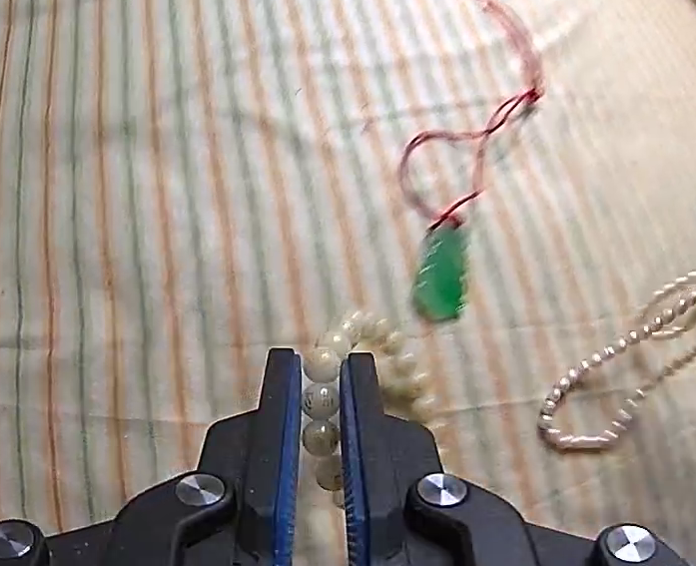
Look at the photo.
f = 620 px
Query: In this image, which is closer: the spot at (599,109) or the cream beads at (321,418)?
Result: the cream beads at (321,418)
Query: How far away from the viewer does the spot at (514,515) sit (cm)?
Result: 7.9 cm
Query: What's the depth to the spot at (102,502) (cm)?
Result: 14.5 cm
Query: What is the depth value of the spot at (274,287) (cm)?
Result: 18.0 cm
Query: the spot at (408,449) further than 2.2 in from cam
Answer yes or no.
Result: yes
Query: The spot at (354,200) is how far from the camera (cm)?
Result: 19.8 cm
